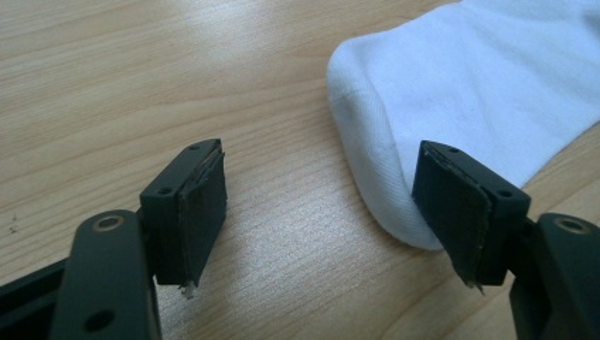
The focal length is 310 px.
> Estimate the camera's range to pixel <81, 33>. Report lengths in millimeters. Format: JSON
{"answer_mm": 139}
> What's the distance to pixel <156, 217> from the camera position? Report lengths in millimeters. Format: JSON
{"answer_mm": 65}
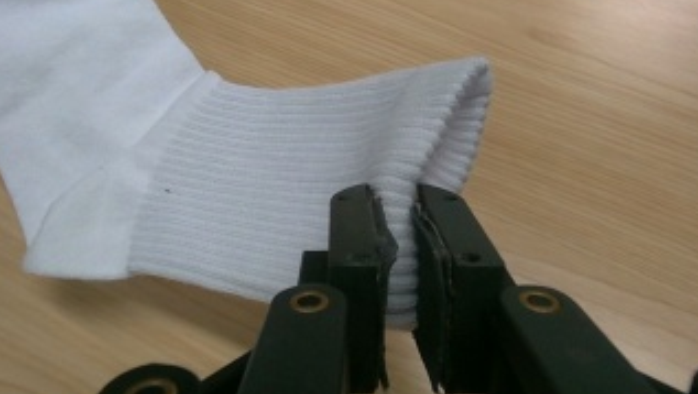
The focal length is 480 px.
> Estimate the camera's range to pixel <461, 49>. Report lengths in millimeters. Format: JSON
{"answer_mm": 209}
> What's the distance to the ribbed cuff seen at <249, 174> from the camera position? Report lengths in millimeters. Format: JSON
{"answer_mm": 139}
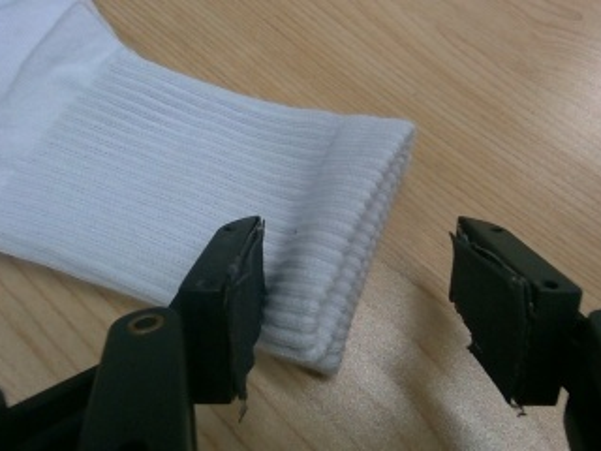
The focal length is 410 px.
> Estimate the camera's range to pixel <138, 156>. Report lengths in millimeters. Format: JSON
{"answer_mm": 126}
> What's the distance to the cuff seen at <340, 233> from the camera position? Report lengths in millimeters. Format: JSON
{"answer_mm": 103}
